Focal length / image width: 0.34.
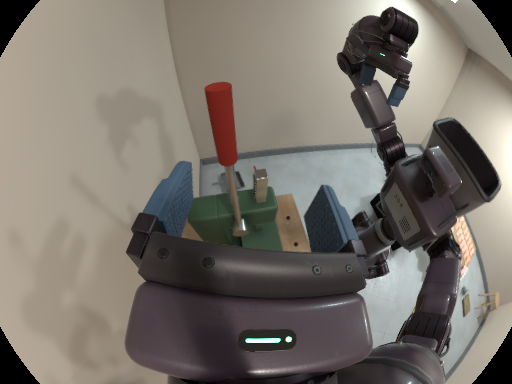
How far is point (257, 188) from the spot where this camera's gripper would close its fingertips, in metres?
0.226

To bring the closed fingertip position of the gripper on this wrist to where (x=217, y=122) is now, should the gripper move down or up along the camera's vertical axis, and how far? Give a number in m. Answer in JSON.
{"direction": "up", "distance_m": 0.069}

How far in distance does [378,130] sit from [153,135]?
99.8cm

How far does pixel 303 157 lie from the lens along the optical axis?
217.3cm

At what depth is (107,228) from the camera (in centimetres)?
35.4

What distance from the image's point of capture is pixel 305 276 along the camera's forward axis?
61 mm

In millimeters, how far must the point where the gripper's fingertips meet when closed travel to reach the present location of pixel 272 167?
1965

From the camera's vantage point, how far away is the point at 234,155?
0.678ft

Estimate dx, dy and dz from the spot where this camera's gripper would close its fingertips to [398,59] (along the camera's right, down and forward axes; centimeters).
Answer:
(27.3, -25.3, 5.0)

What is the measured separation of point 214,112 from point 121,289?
0.529 meters

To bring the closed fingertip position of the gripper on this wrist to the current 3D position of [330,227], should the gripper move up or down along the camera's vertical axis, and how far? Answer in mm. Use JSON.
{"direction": "down", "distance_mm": 22}

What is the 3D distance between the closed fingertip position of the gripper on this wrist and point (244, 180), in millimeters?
1827

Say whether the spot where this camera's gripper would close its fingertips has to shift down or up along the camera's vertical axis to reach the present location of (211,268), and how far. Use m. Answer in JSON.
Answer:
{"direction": "down", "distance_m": 0.027}

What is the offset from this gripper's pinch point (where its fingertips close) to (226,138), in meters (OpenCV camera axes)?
(-0.031, -0.058, 0.048)

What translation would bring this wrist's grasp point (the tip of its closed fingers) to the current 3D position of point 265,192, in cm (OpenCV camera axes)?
(2.1, 0.1, 24.4)

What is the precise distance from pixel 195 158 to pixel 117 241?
1.476 m

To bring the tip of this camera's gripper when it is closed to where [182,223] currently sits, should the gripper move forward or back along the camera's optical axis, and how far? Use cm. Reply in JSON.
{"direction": "back", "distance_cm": 2.3}

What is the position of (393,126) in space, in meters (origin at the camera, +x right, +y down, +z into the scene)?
(0.507, -0.241, 0.469)

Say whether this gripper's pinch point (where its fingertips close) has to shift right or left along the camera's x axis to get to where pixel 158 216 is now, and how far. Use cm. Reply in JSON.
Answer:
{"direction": "left", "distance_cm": 4.6}

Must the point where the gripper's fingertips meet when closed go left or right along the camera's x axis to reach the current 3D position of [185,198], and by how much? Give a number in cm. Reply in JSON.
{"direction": "left", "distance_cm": 4.6}
